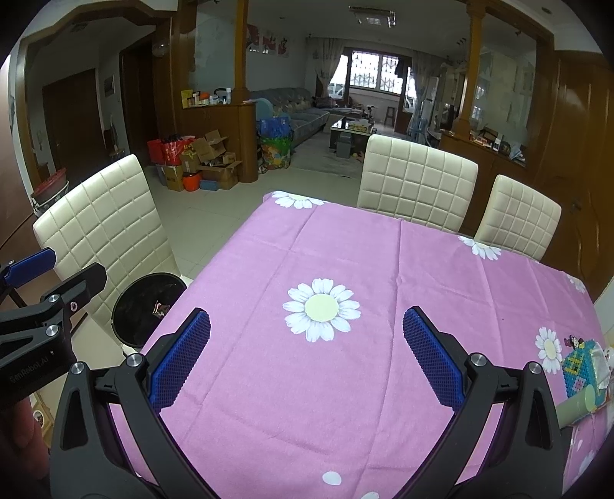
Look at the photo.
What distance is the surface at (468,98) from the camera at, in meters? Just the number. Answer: 1.280
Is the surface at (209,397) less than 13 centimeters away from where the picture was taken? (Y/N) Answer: N
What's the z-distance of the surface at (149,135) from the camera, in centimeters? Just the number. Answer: 273.3
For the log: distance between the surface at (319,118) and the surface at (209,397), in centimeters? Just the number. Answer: 440.9
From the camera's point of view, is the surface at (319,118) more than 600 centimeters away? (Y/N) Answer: N
